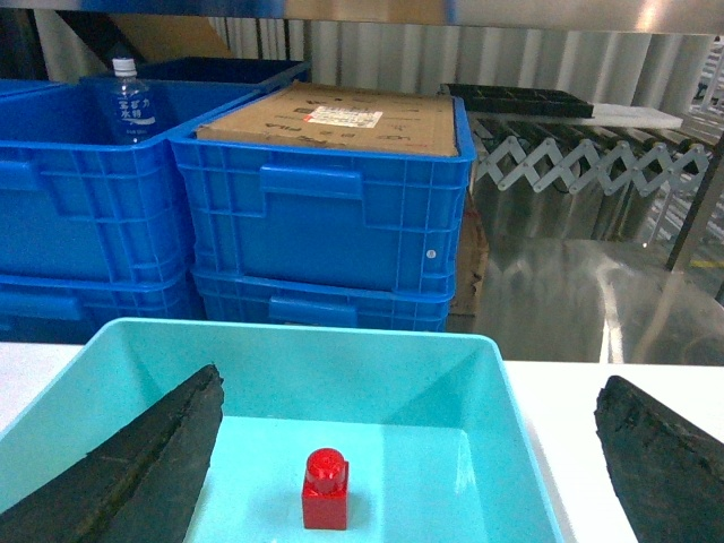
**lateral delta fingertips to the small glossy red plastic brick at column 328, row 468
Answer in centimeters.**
left by 3.9 centimeters

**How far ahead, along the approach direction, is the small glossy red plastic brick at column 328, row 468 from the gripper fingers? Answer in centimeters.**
12.4 centimeters

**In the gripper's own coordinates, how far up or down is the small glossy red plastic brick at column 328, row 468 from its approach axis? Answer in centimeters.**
down by 19.2 centimeters

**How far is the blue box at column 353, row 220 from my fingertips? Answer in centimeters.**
39.4 centimeters

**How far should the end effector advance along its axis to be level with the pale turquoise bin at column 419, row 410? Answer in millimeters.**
213 millimeters

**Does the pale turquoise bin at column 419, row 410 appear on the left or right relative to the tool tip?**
right

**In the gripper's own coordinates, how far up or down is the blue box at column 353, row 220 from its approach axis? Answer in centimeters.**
down by 11.5 centimeters

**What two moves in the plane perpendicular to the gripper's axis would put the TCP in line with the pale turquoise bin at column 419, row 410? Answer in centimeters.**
right by 3.1 centimeters, down by 22.6 centimeters

